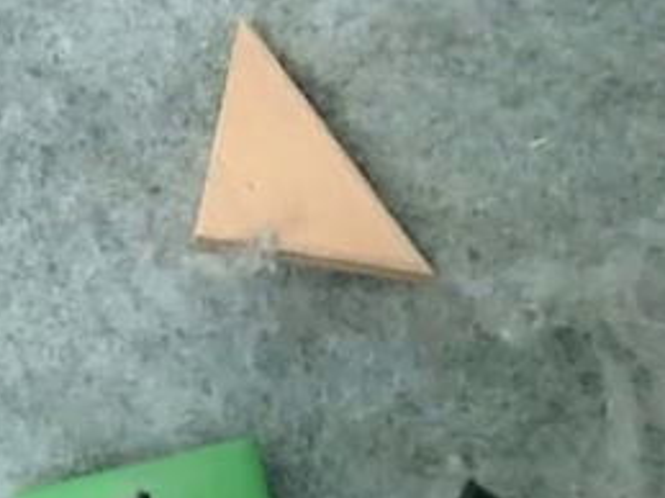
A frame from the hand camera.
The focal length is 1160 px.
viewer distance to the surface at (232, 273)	6.1 inches.
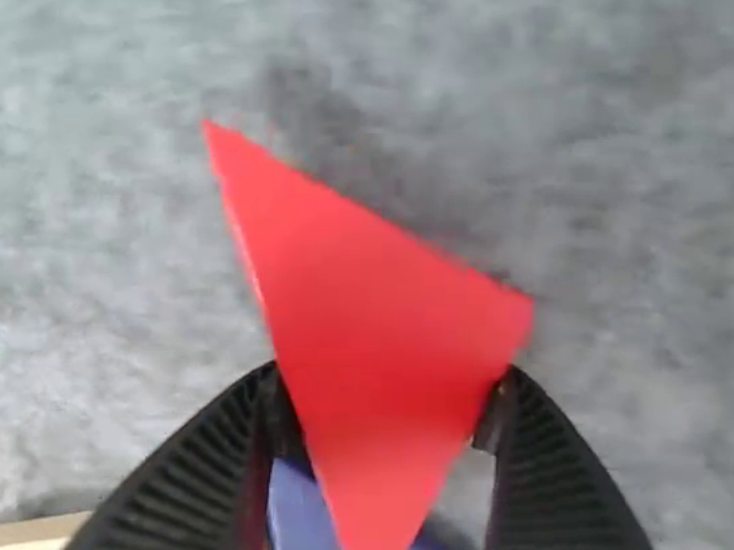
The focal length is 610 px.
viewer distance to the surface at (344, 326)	4.3 inches.
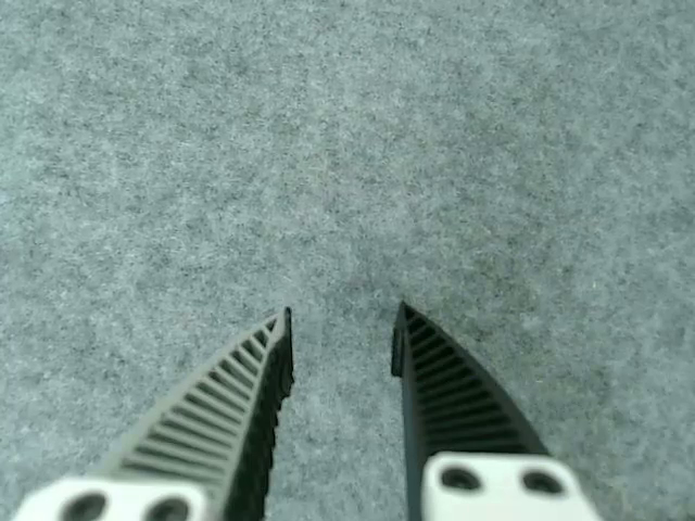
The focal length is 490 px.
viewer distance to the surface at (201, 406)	3.8 inches.
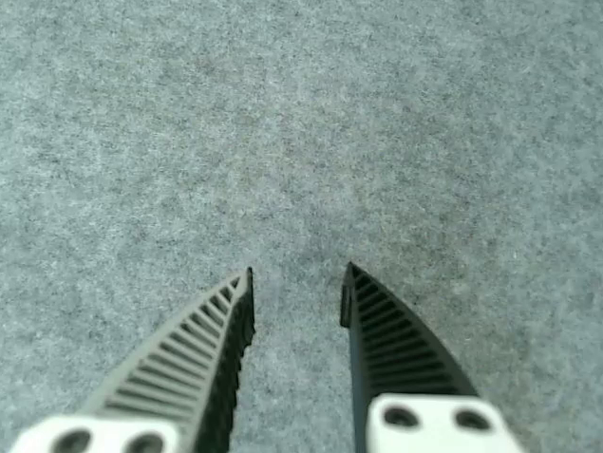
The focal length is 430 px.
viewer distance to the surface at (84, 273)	7.0 inches.
